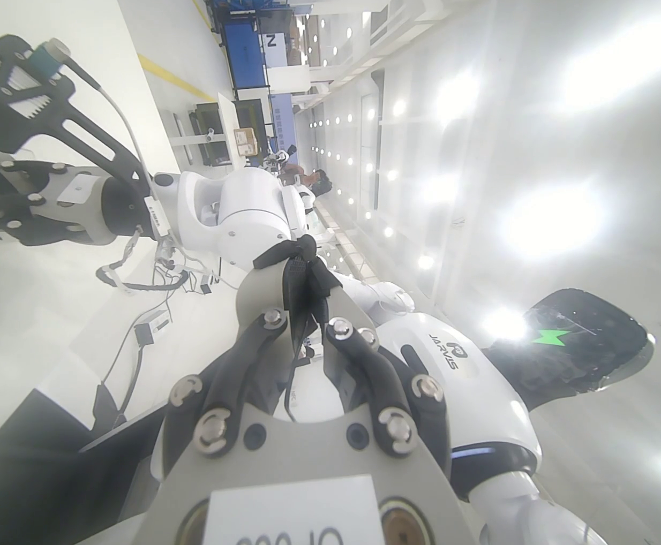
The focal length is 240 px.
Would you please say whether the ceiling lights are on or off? They are on
How far do you reckon the white paper label at pixel (x=290, y=507) is from pixel (x=70, y=492)? [cm] As the crow flies, the white paper label at pixel (x=290, y=507) to pixel (x=70, y=492) is 81.8 cm.
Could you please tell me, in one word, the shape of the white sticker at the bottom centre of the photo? Rectangular
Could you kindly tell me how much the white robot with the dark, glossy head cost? I can't tell what the robot cost from the photo.
How far from pixel (x=524, y=456) is pixel (x=563, y=416)? [cm] The vector from pixel (x=563, y=416) to pixel (x=524, y=456) has a length of 497.8 cm.
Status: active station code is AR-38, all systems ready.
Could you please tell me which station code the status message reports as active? The active station code is AR-38.
